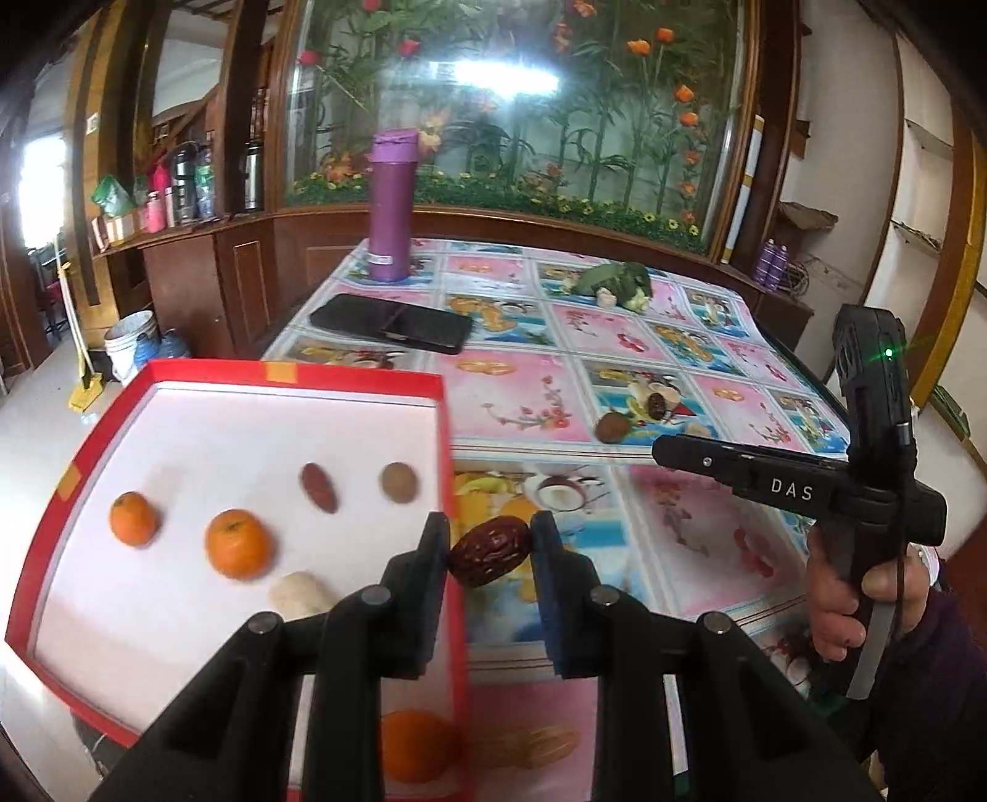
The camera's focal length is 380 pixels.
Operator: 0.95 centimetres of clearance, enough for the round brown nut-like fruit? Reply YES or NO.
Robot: NO
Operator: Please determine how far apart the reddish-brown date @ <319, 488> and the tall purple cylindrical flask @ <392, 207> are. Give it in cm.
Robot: Measured in 3D, the distance from the reddish-brown date @ <319, 488> to the tall purple cylindrical flask is 40.8 centimetres.
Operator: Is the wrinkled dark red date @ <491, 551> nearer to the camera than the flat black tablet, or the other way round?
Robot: In the comparison between the flat black tablet and the wrinkled dark red date @ <491, 551>, the closer to the camera is the wrinkled dark red date.
